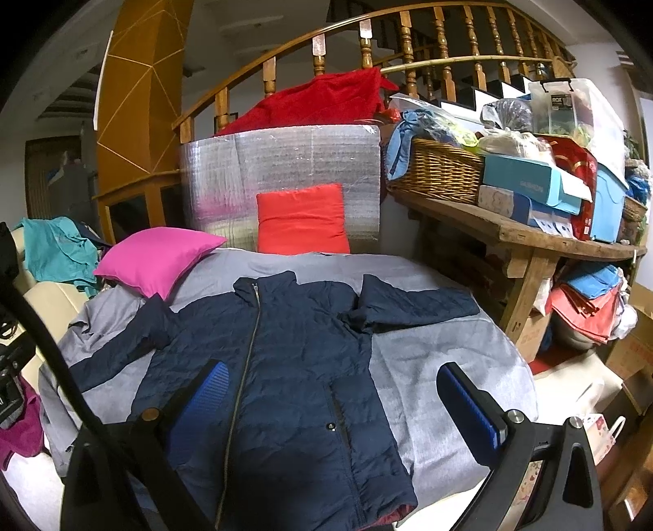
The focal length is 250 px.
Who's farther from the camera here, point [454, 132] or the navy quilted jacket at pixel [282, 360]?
point [454, 132]
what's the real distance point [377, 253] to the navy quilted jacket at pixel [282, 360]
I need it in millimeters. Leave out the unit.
991
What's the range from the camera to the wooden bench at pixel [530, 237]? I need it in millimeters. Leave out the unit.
463
